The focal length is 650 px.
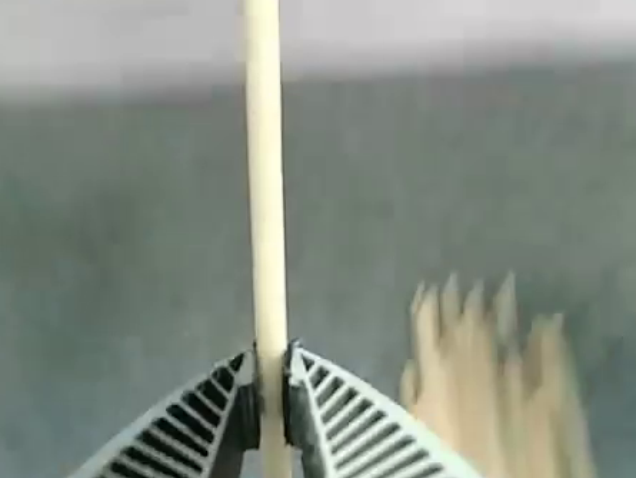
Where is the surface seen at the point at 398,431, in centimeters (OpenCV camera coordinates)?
(1.2, 3.0, 10.1)

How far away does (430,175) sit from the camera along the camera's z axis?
16.94 inches

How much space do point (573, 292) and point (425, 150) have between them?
13.0 centimetres

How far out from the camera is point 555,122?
0.436 meters

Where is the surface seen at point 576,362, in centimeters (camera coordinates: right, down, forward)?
(14.1, 6.8, 36.2)

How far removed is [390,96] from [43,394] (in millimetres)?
294

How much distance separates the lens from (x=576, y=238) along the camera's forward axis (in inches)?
15.64

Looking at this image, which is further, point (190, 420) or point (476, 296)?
point (476, 296)

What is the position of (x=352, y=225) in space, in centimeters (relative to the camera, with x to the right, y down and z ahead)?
(2.2, -0.9, 41.7)

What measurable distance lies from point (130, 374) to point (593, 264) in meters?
0.275

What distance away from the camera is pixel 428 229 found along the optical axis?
16.27 inches

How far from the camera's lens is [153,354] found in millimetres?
367

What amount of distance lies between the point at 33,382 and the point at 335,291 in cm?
18.3

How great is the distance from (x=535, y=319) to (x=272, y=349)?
0.283 metres

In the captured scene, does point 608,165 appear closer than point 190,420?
No

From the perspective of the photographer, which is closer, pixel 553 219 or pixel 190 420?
pixel 190 420

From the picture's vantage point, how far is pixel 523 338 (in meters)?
0.373

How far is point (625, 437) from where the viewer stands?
0.340 m

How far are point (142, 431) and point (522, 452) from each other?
290 mm

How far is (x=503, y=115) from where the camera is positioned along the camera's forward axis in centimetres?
44.3

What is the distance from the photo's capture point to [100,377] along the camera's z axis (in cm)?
36.3
